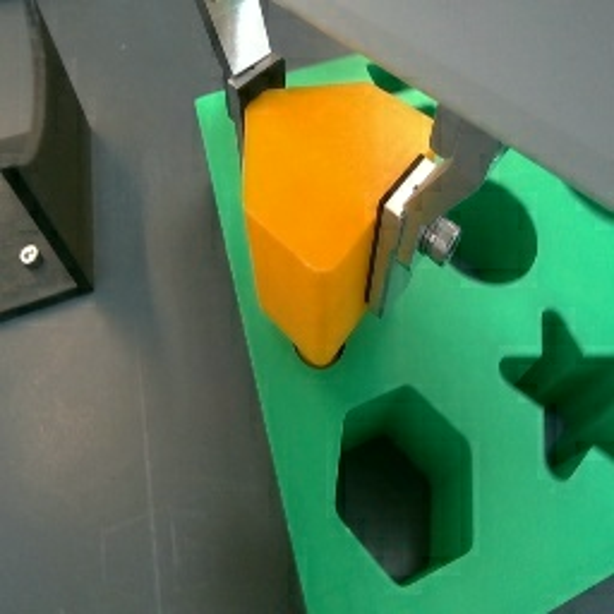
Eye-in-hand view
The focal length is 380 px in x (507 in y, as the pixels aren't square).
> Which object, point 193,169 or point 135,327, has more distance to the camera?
Between point 193,169 and point 135,327, the greater distance from the camera belongs to point 193,169.
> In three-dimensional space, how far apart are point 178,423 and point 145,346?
Measured in 3D, the distance from point 178,423 to point 145,346 is 0.041 metres.
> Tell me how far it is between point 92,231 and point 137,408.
The vector from point 92,231 to point 137,408 has a length of 0.102 metres.
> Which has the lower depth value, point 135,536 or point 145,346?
In this photo, of point 135,536 and point 145,346, the one closer to the camera is point 135,536.
